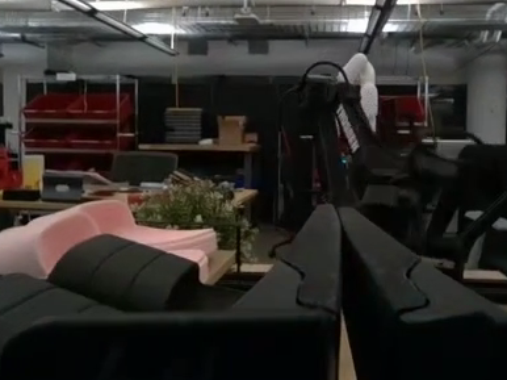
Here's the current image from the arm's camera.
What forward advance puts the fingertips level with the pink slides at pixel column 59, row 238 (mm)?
246 millimetres
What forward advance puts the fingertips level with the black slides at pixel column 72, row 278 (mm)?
116 millimetres
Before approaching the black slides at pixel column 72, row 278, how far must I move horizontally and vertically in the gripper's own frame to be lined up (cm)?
left: 14.5 centimetres, then down: 9.9 centimetres
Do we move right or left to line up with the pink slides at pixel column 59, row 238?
left
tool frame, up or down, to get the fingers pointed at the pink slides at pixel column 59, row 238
down
